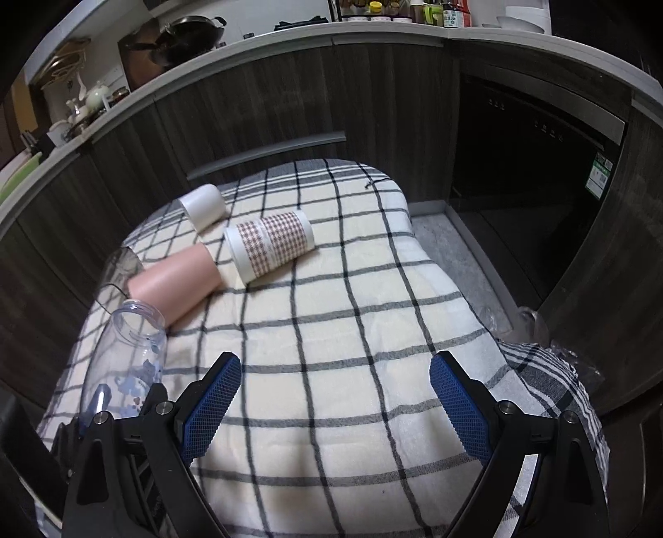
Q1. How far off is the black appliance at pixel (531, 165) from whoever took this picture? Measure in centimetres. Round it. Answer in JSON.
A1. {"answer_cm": 42}

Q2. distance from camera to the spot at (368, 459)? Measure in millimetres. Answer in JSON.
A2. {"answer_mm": 155}

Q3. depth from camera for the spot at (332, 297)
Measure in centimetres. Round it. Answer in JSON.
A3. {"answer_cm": 26}

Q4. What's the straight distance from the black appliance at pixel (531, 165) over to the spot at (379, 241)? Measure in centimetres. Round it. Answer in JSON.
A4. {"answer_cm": 49}

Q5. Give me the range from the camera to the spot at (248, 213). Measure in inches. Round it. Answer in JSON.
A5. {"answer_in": 15}

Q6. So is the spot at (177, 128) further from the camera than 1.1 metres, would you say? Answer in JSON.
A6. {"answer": false}

